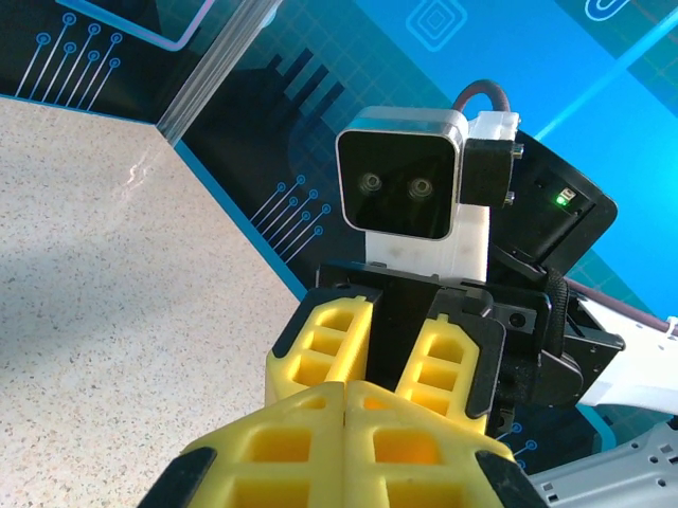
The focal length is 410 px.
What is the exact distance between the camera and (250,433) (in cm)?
6.8

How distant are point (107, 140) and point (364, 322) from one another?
25.87 inches

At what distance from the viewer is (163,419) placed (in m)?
0.396

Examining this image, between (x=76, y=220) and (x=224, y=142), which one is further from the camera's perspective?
(x=224, y=142)

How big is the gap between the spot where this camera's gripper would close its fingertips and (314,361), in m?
0.035

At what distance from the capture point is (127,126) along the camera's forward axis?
2.332ft

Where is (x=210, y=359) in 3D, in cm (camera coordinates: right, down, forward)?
(-15.4, 12.7, 49.1)

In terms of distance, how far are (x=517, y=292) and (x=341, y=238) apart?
23.38 inches

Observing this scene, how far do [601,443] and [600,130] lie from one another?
483 mm

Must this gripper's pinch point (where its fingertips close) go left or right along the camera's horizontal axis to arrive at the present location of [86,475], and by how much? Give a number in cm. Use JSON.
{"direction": "left", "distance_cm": 19.9}

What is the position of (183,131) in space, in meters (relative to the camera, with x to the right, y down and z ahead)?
(-0.312, -0.245, 0.826)

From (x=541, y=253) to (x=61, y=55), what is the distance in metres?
0.676

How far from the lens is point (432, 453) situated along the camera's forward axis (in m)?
0.068

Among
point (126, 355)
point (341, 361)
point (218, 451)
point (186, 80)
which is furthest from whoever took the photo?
point (186, 80)

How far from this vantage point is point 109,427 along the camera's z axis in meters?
0.356

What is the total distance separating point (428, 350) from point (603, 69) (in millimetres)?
638

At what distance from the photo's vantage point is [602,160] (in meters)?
0.596

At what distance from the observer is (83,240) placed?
47.5 cm

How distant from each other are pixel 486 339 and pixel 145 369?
1.280 ft

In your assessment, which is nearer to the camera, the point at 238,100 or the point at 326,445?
the point at 326,445

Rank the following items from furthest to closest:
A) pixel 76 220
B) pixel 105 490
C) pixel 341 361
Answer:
pixel 76 220 > pixel 105 490 > pixel 341 361

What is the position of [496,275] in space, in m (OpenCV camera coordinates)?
(0.085, 0.012, 0.223)

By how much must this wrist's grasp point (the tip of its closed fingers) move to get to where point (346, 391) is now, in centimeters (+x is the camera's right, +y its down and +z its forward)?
(0.0, -0.6, -0.9)

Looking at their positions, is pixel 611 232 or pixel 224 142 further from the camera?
pixel 224 142

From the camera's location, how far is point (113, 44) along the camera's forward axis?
2.028 ft

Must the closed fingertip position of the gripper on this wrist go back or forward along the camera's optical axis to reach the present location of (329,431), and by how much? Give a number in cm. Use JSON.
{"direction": "back", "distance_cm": 2.5}

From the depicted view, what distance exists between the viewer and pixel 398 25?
66.5 cm
